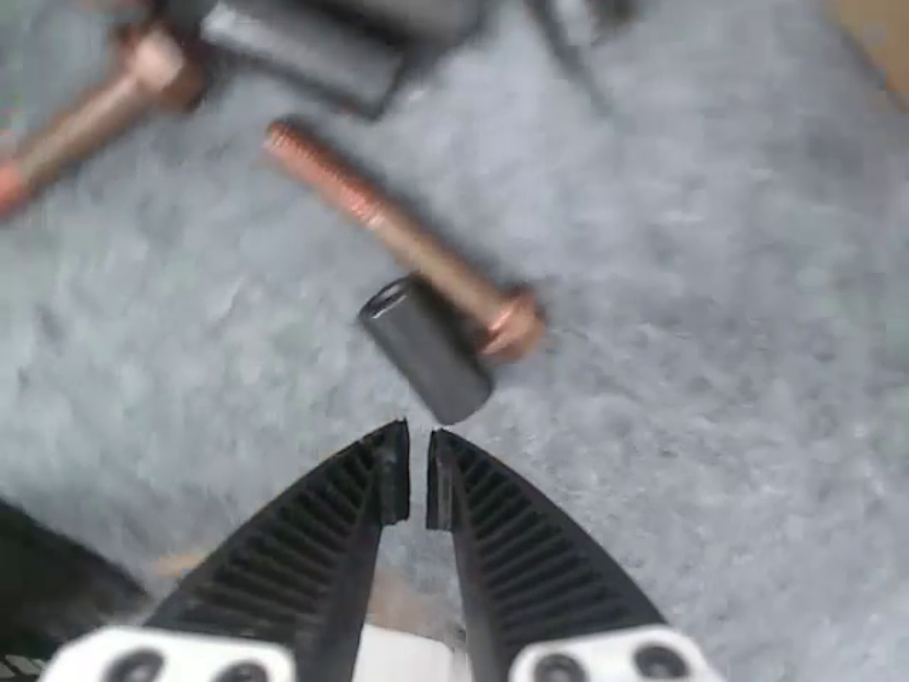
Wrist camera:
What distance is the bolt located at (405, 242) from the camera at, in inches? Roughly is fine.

About 6 in.

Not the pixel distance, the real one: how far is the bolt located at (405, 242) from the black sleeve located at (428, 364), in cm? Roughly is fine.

About 3 cm.

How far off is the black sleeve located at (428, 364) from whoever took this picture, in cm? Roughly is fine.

About 15 cm.

